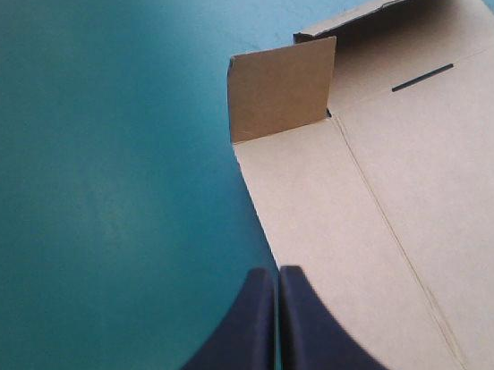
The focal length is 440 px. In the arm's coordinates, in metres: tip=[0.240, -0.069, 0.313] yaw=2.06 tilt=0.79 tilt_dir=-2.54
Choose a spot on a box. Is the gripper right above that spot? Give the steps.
Box: pixel (416, 196)
Where the gripper would land: (313, 351)
Error right in the image: about 0.094 m
Error up in the image: about 0.117 m
Image right, in the arm's axes = (cos(yaw), sin(yaw)) = (cos(2.06), sin(2.06)) = (-0.470, 0.883)
Image up, in the arm's axes = (-sin(yaw), cos(yaw)) = (-0.883, -0.470)
Move = error right * image right + error up * image up = 0.094 * (-0.470, 0.883) + 0.117 * (-0.883, -0.470) = (-0.147, 0.028) m
New position = tip + move = (0.240, -0.069) + (-0.147, 0.028) = (0.093, -0.041) m
Length of the move = sqrt((-0.147)^2 + 0.028^2) = 0.150 m
Lined up (within 0.02 m)? 0.150 >= 0.02, so no
